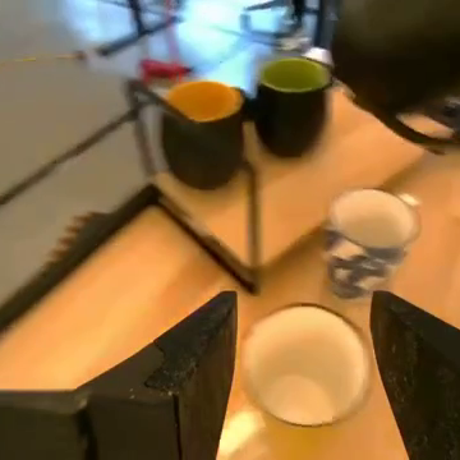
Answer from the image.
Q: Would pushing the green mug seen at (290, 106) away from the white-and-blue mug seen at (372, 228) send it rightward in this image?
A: no
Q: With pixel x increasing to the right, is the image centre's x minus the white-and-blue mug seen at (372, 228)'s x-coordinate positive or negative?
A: negative
